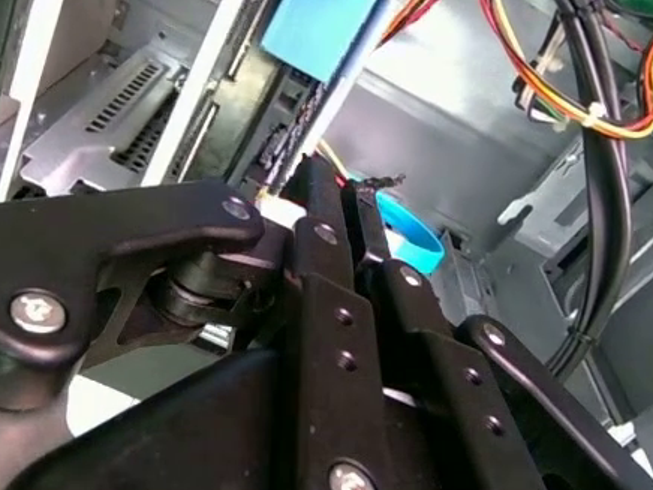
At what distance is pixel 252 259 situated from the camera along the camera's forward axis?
108mm

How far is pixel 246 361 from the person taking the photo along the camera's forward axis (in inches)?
3.33

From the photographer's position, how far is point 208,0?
0.298 meters

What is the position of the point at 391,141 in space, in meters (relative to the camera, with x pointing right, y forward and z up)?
(0.036, 0.339, 0.059)

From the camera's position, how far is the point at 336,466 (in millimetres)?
65

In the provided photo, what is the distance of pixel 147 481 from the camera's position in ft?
0.198

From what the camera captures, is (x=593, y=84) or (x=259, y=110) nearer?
(x=259, y=110)

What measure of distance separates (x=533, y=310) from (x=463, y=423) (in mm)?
229

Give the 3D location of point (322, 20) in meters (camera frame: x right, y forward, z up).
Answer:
(-0.001, 0.153, 0.058)

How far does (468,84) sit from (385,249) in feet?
0.703

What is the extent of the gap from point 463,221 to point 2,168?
0.877 feet

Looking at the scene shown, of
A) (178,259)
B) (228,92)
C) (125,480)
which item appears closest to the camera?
(125,480)

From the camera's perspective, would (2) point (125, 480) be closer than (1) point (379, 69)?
Yes

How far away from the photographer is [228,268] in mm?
105

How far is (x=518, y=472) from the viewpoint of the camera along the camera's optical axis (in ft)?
0.259

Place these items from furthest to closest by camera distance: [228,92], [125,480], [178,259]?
[228,92] > [178,259] > [125,480]

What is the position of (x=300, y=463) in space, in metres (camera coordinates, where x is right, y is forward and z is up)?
(-0.003, 0.064, -0.024)

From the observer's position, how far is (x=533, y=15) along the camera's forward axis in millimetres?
300

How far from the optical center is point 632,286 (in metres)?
0.246

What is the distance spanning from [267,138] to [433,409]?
0.357ft

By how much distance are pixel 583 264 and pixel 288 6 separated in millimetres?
267

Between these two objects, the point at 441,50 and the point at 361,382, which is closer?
the point at 361,382

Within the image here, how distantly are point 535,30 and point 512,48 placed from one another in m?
0.099
